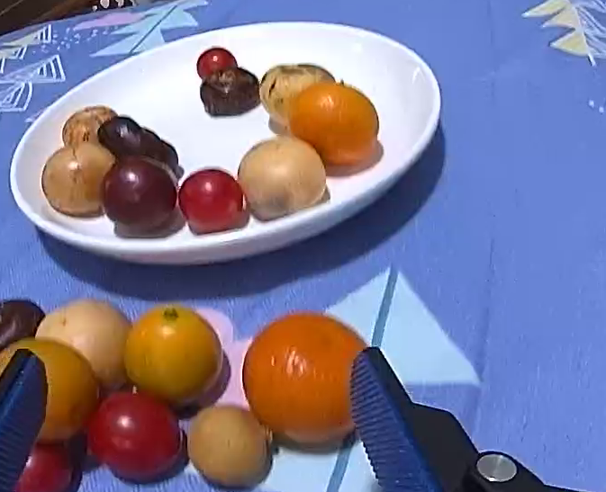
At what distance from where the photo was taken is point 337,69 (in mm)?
374

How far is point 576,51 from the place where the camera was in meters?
0.381

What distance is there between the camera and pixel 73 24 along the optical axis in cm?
60.6

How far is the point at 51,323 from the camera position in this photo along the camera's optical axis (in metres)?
0.205

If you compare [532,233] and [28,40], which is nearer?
[532,233]

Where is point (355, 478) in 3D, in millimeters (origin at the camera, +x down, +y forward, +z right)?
(79, 178, 20)

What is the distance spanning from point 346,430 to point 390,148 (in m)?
0.171

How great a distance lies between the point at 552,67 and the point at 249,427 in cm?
34.0

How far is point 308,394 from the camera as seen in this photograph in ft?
0.558

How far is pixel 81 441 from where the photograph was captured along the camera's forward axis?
0.643 ft

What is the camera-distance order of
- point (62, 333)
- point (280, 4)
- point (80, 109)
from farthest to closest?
point (280, 4) > point (80, 109) > point (62, 333)

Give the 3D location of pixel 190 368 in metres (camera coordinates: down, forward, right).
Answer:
(0.044, 0.191, -0.039)

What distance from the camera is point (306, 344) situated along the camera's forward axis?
0.178 meters

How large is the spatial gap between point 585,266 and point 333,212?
0.122 meters

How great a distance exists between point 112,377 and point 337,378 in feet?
0.295

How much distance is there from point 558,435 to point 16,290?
264 millimetres

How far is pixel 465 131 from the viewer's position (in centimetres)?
32.3

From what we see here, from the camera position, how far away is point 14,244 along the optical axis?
0.295m

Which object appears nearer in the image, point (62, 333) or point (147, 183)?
point (62, 333)

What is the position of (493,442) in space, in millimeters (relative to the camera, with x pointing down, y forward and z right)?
(69, 180, 69)

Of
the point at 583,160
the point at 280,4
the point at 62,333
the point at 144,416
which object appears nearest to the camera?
the point at 144,416

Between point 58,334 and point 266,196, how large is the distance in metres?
0.112

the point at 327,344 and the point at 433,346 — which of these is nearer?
the point at 327,344
